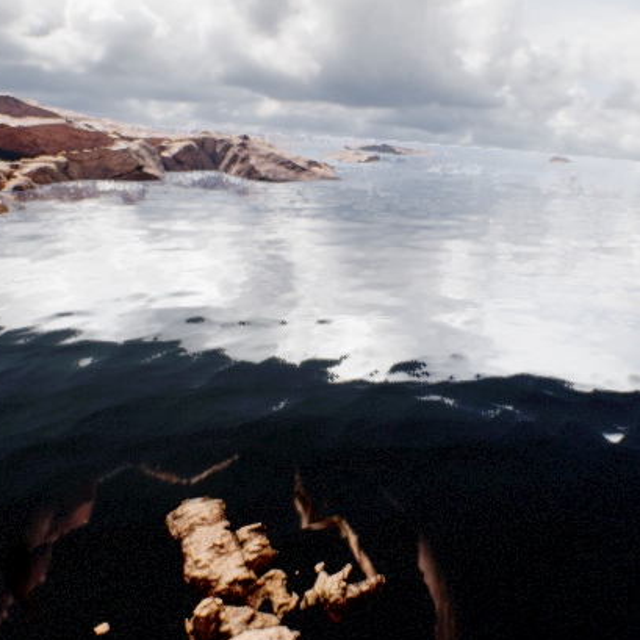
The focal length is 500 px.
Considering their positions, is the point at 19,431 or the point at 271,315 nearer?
the point at 19,431

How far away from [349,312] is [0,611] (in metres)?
34.0

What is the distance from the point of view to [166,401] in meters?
32.1

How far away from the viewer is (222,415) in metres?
30.7

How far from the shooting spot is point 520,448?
93.4ft

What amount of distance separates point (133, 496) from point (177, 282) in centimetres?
3255

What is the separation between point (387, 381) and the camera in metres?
35.4

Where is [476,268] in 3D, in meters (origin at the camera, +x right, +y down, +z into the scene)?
(20.58, -6.77, 64.35)

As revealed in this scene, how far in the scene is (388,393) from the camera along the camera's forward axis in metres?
33.8

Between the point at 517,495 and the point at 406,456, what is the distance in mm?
5992

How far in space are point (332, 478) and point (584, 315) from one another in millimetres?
36483

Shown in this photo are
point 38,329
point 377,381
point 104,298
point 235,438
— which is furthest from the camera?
point 104,298

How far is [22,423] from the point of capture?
96.9 feet

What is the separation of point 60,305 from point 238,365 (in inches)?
794

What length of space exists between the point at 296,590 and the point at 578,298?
1885 inches

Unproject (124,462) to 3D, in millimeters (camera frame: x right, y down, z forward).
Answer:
(-9979, 7302, 26584)

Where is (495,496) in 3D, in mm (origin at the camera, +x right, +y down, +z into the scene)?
(8799, 8850, 24725)

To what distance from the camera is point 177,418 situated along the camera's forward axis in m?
30.4

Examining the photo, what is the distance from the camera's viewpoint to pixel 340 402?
32471 millimetres

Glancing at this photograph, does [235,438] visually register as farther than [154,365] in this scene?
No

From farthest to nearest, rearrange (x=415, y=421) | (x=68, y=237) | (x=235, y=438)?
(x=68, y=237) → (x=415, y=421) → (x=235, y=438)

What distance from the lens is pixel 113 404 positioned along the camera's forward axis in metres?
31.6
